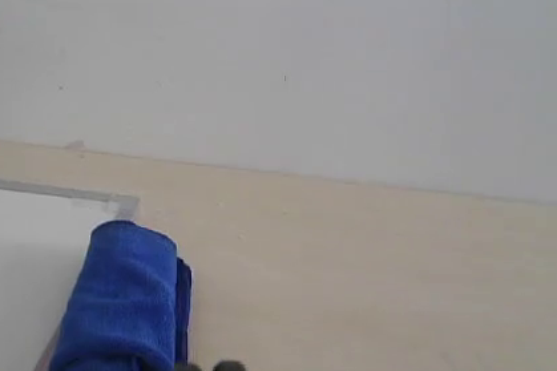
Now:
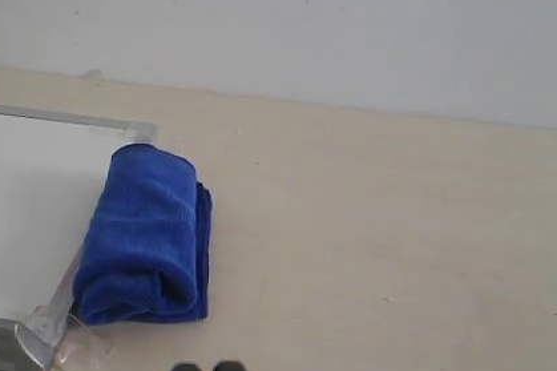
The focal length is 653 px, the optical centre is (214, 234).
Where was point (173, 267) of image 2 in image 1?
[151, 352]
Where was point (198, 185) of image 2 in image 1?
[179, 262]
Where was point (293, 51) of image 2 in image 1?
[272, 126]
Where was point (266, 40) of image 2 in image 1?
[246, 115]
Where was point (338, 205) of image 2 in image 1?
[318, 281]
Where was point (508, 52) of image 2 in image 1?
[480, 130]
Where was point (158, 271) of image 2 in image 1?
[136, 356]
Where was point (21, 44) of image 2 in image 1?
[4, 116]
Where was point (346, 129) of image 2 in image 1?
[325, 202]
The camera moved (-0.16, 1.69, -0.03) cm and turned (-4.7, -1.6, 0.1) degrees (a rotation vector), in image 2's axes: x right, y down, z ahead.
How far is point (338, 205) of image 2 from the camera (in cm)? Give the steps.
Same point in image 1: (318, 281)
Lens distortion: small
With the camera's turn undone = (318, 281) rotated by (4.7, 1.6, -0.1) degrees = (337, 227)
Shift in y = 227 - 205 = 22 px
Pixels from centre = 227 - 234 = -7 px
Depth = (focal length × move down - pixels from centre × move ahead) / shift = (653 × 1.69 - (-7) × (-0.03)) / 22 = (1103.57 - 0.21) / 22 = 1103.36 / 22 = 50.2 cm
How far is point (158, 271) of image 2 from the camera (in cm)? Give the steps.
Same point in image 1: (136, 356)
Lens distortion: small
With the camera's turn undone = (136, 356) rotated by (4.7, 1.6, -0.1) degrees = (155, 301)
Shift in y = 301 - 271 = 30 px
Pixels from centre = 301 - 234 = 67 px
Depth = (focal length × move down - pixels from centre × move ahead) / shift = (653 × 1.69 - 67 × (-0.03)) / 30 = (1103.57 - (-2.01)) / 30 = 1105.58 / 30 = 36.9 cm
